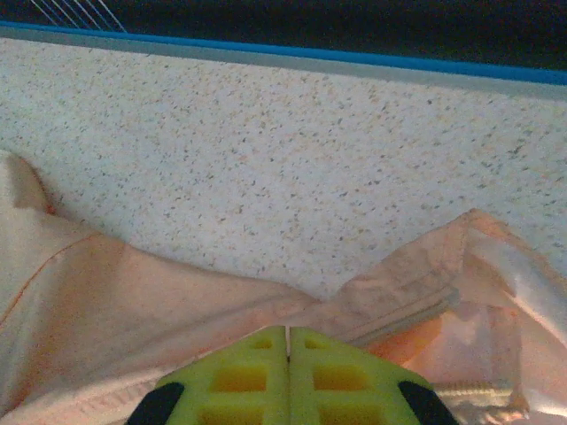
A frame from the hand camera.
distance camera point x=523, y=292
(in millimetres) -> Around 147 millimetres.
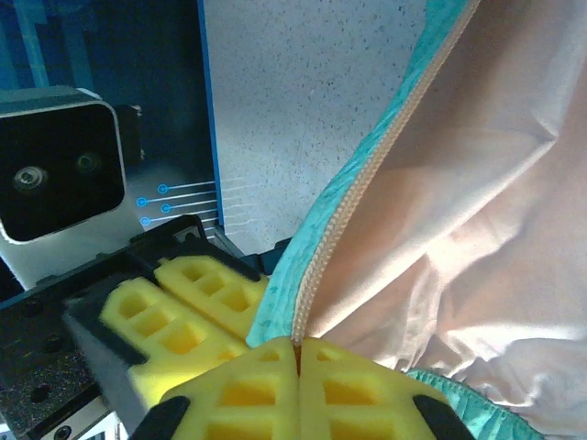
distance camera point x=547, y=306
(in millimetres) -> Around 148 millimetres.
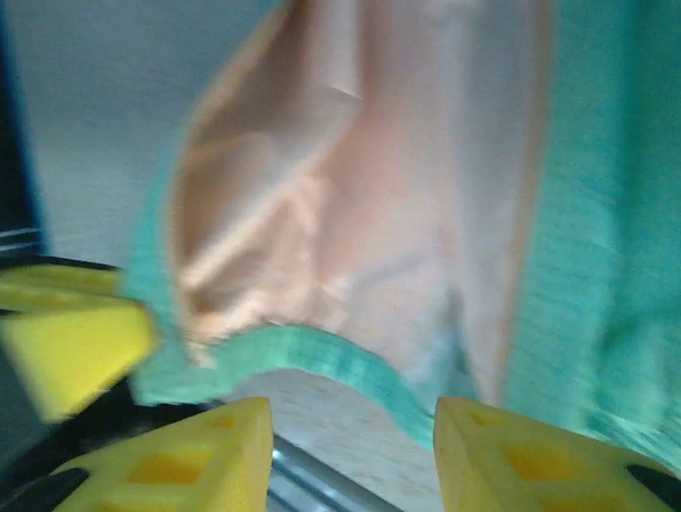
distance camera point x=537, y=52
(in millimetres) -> Around 138 millimetres.
